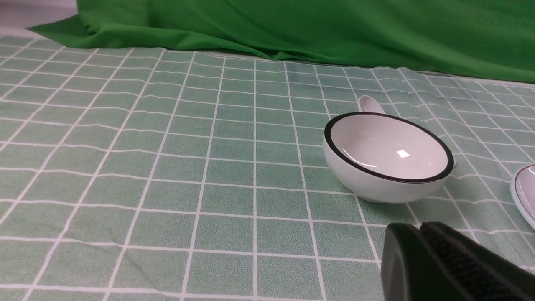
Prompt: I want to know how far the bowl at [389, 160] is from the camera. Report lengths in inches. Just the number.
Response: 14

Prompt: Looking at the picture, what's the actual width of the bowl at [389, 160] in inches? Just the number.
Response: 4

